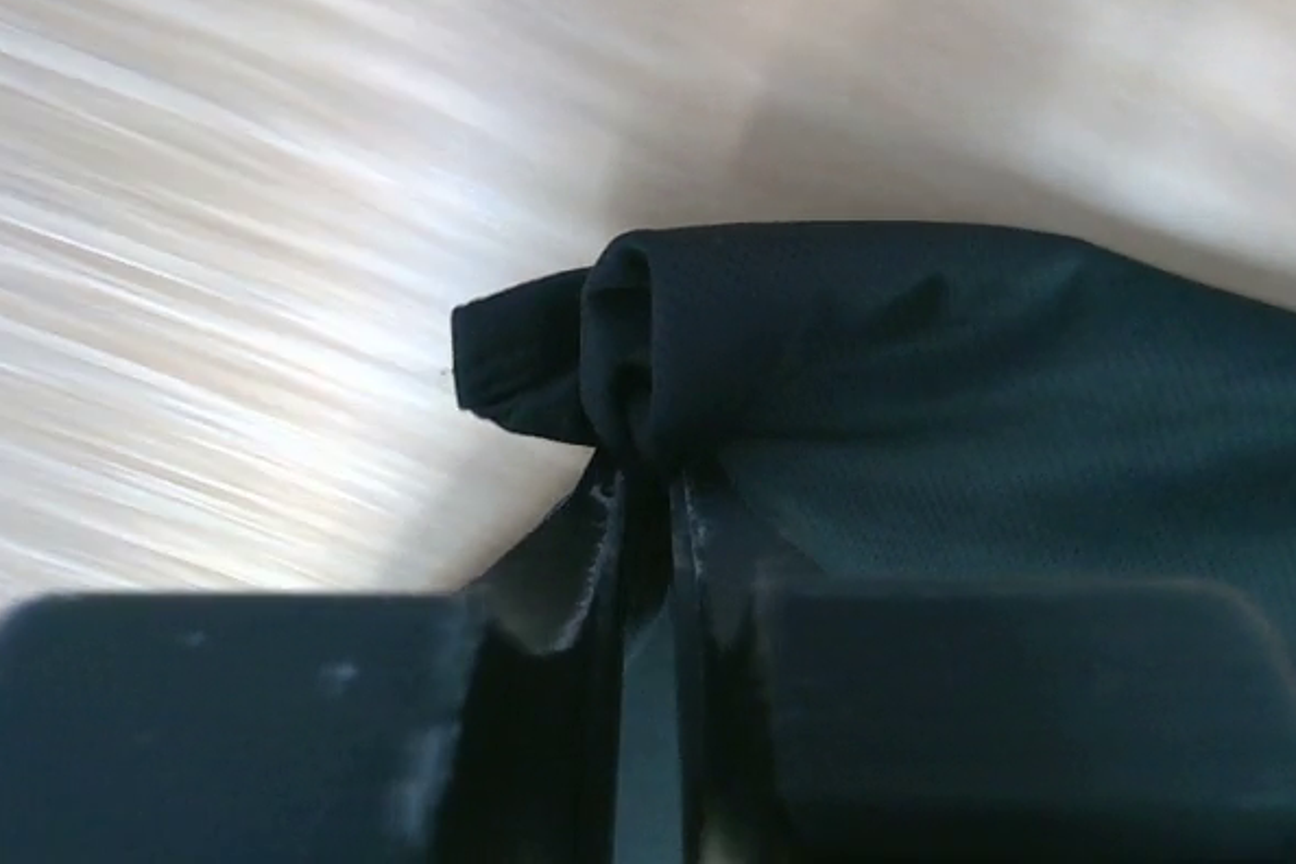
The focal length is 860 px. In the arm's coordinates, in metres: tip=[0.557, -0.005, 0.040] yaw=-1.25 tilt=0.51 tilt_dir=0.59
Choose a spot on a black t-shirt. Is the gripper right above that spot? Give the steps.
Black t-shirt: pixel (958, 409)
Spot straight below the gripper: (672, 401)
Error right in the image ≈ 0.052 m
Error up in the image ≈ 0.006 m
Image right, in the arm's axes = (cos(yaw), sin(yaw)) = (cos(-1.25), sin(-1.25)) = (0.315, -0.949)
Image up, in the arm's axes = (-sin(yaw), cos(yaw)) = (0.949, 0.315)
Move = error right * image right + error up * image up = 0.052 * (0.315, -0.949) + 0.006 * (0.949, 0.315) = (0.022, -0.047) m
Goal = tip + move = (0.557, -0.005) + (0.022, -0.047) = (0.579, -0.052) m
Length of the move = sqrt(0.022^2 + (-0.047)^2) = 0.052 m
Lined up (within 0.02 m)? 0.052 >= 0.02, so no
